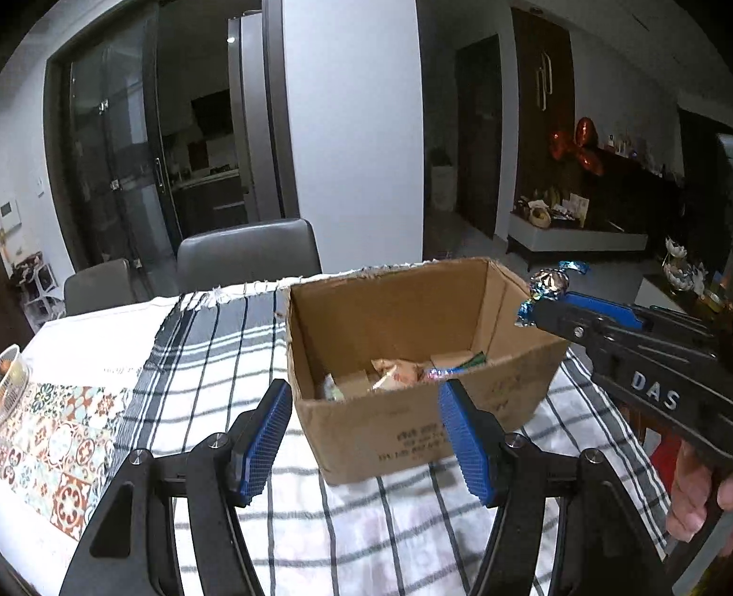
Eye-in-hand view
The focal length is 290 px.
Question: Tell me how far into the scene the spot at pixel (344, 246) sits, measured from the camera. Measure in centimetres.
Answer: 144.0

Question: Tell me how far into the scene the spot at pixel (166, 169) sits, measured from the camera. Measure in centimetres.
Answer: 115.0

Question: Tell me how far into the scene the spot at pixel (559, 96) sits, measured from the camera. Measure in centimetres.
Answer: 162.3

